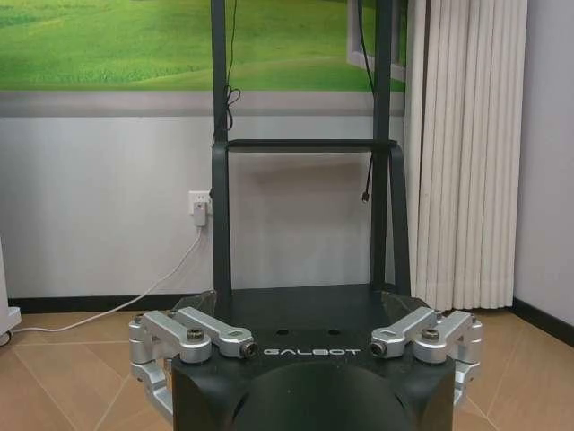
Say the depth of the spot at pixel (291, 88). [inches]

Close to 47.8in.

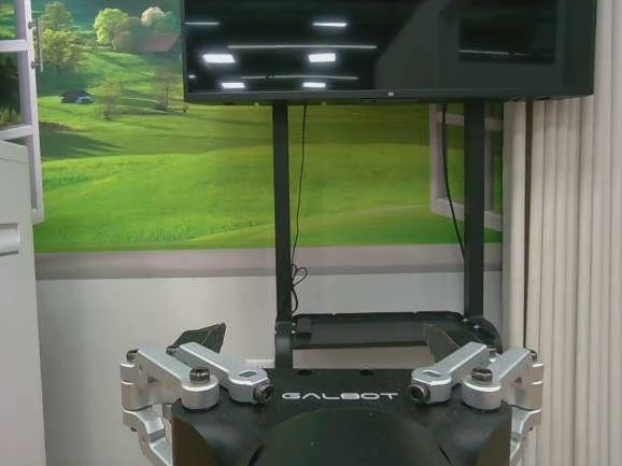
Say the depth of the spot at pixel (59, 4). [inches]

Close to 48.3in.

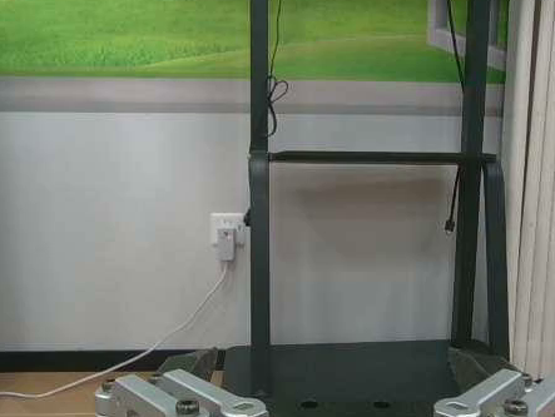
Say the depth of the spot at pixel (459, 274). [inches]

Close to 47.7in.

